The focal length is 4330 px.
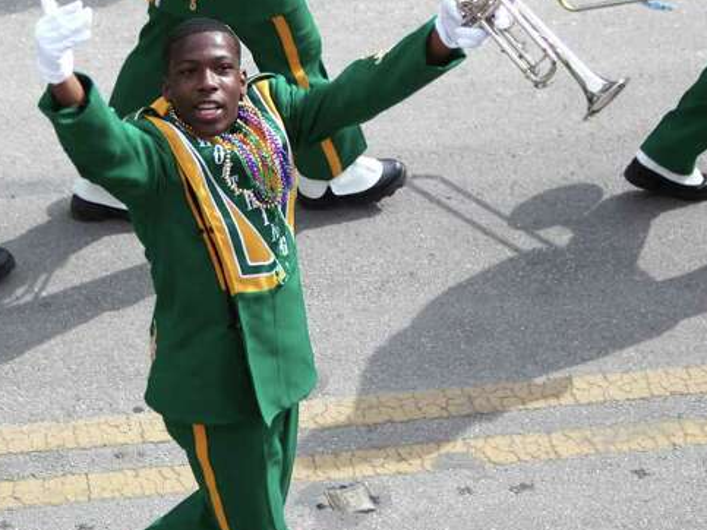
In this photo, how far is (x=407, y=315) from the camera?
46.8ft

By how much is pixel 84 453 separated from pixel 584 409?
1.59m

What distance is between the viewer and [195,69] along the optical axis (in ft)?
33.0

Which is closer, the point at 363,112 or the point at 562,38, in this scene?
the point at 363,112

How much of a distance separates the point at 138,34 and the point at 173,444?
376 centimetres

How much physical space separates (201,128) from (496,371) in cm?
383

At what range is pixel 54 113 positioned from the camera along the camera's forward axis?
31.2 ft

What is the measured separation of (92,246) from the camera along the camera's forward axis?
587 inches

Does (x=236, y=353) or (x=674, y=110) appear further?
(x=674, y=110)

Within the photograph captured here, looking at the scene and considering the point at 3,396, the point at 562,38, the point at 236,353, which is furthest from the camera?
the point at 562,38

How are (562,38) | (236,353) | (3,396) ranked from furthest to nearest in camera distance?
1. (562,38)
2. (3,396)
3. (236,353)

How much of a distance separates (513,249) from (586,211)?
0.55 m

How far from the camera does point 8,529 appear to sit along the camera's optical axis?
1238 centimetres

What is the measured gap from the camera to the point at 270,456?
10.6 m

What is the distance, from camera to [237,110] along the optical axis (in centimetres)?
1024

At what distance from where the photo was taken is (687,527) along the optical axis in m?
12.4

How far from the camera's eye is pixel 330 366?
13794 millimetres

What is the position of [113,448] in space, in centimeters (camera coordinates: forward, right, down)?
(1304, -72, 55)

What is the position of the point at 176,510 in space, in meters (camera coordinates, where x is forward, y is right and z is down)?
(10.98, -0.45, 0.62)

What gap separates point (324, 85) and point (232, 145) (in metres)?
0.61

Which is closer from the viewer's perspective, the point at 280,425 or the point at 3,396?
the point at 280,425

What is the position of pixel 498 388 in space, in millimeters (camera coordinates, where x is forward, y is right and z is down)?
(13616, 455, 388)

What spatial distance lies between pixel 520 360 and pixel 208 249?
3786 mm
